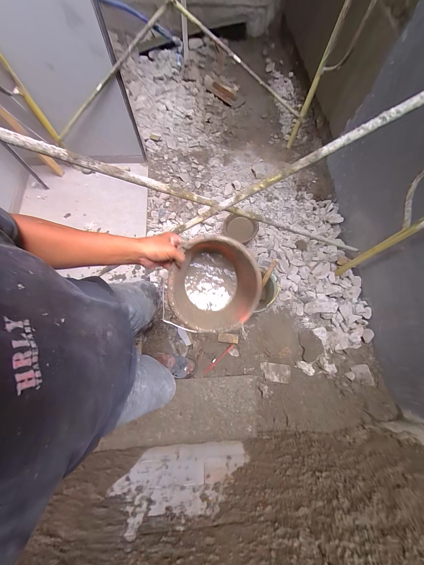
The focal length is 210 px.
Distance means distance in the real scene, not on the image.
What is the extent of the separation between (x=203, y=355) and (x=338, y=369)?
2.881ft

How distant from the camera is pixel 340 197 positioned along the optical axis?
1.741 m

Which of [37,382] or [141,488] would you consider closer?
[37,382]

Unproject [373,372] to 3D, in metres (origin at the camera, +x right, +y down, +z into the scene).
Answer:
(1.063, 0.592, 1.368)

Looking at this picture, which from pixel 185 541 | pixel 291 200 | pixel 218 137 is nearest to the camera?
pixel 185 541

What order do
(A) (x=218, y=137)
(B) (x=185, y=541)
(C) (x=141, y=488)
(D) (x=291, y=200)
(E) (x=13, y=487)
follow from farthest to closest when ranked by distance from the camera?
(A) (x=218, y=137) > (D) (x=291, y=200) > (C) (x=141, y=488) > (B) (x=185, y=541) > (E) (x=13, y=487)

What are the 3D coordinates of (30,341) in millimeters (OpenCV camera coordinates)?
(-185, 60, 211)

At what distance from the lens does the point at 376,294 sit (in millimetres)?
1383

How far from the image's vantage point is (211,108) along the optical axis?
7.147ft

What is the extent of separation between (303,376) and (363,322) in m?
0.597

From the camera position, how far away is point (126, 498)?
0.732 metres

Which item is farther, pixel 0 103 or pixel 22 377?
pixel 0 103

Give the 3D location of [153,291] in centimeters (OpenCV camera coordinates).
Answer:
(-23.7, 3.6, 84.5)

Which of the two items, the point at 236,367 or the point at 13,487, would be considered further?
the point at 236,367

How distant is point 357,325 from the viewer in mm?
1431

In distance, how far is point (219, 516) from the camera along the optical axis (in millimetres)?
629

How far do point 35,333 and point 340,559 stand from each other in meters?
0.805

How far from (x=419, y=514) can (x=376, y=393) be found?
802 mm

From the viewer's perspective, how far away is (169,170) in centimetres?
182.7

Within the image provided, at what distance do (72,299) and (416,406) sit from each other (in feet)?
5.588

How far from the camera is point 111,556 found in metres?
0.524

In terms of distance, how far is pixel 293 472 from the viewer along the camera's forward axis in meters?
0.806

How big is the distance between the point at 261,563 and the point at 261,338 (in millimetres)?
910
